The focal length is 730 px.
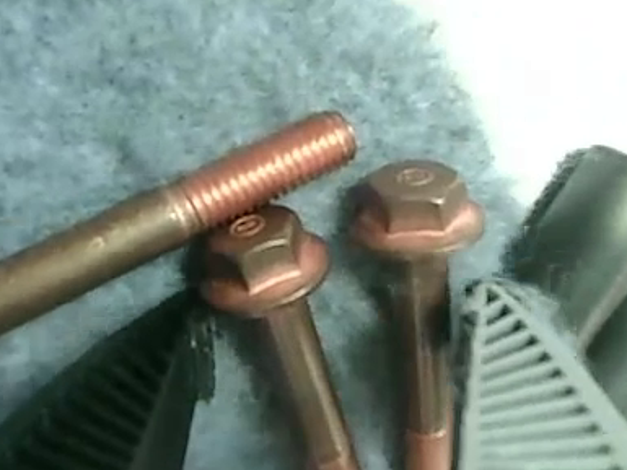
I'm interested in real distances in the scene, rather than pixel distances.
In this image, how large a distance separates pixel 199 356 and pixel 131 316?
0.01 meters

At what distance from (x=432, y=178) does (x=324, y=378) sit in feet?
0.12

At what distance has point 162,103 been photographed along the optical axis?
107 millimetres

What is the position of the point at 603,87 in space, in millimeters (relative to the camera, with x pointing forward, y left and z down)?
(134, -50, -26)

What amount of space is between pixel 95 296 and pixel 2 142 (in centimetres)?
2.8

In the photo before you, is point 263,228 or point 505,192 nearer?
point 263,228

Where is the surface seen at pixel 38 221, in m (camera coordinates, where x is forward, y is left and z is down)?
(0.106, 0.041, -0.002)

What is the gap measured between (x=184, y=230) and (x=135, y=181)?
0.45 inches

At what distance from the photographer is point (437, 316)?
0.410ft

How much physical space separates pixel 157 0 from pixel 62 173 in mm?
29

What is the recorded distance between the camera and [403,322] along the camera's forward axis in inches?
4.97

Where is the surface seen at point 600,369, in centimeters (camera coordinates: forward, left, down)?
(13.6, -5.0, 2.3)

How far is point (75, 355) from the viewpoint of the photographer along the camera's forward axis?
4.50 inches

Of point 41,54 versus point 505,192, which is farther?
point 505,192

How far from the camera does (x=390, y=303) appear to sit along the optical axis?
130 millimetres

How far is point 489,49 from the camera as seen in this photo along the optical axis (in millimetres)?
124

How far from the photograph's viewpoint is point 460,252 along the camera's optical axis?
5.29 inches

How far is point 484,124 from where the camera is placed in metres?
0.13

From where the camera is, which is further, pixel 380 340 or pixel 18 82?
pixel 380 340

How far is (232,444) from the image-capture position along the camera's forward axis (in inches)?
5.12

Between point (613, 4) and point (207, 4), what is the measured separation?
0.232ft
